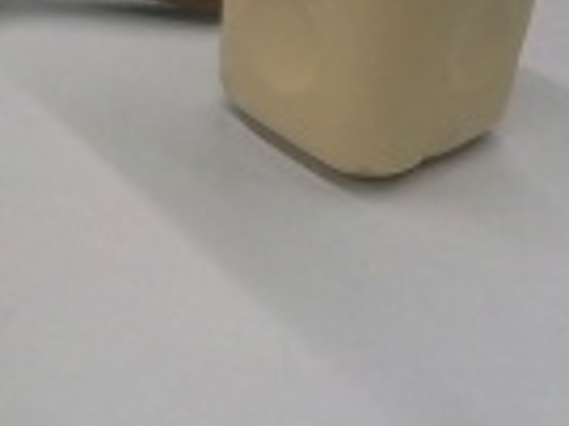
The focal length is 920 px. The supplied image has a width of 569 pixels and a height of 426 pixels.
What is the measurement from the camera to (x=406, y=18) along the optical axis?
249 mm

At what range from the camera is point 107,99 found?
0.318 meters

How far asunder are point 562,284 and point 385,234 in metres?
0.051

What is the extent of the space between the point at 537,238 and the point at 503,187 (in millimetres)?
27

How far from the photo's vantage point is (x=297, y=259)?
0.837ft

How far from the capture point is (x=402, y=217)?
276mm

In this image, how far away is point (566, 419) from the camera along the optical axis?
0.710 feet

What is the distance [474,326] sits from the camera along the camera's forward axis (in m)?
0.239

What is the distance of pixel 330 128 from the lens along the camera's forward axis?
275 mm

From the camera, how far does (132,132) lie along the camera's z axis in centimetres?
30.1

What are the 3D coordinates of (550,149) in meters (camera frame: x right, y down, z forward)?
(0.092, -0.022, 0.317)

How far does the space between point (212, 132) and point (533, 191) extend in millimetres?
106

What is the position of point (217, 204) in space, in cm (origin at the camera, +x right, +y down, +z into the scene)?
(-2.0, -0.3, 27.3)

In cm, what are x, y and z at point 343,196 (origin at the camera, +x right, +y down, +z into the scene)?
(1.8, -0.6, 28.3)

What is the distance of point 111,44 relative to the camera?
0.353 meters

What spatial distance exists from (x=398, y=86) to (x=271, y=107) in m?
0.047
